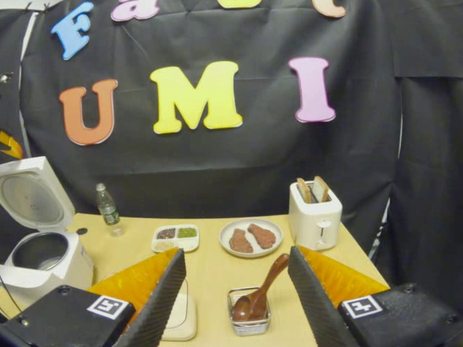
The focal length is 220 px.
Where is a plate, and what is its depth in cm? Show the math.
Pixel: (238, 225)
Endpoints: (219, 238), (282, 238)
Apparent size = 282 - 219 = 63 px
Real size: about 20.0 cm
Depth = focal length * real size / apparent size = 220 * 20.0 / 63 = 69.8 cm
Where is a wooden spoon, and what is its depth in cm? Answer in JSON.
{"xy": [250, 307], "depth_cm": 32.5}
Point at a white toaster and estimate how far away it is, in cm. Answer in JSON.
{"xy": [314, 218], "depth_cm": 53.4}
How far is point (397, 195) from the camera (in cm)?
86.0
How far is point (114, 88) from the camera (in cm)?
78.2
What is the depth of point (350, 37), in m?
0.750
